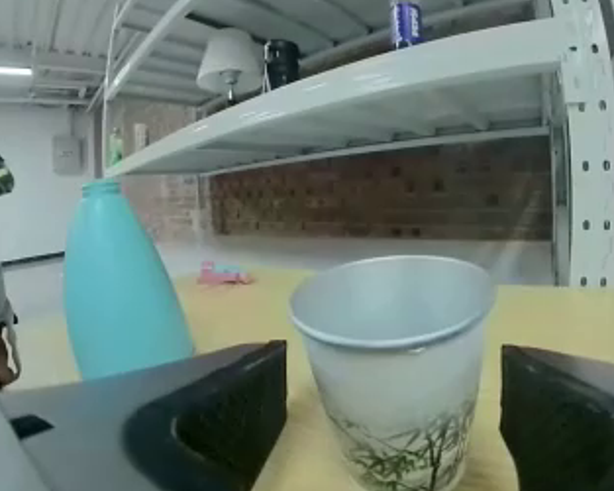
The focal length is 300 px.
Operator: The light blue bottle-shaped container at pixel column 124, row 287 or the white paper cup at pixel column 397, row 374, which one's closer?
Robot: The white paper cup.
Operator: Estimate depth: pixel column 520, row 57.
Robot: 20.5 cm.
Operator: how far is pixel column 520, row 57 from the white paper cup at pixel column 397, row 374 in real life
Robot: 31.3 cm.
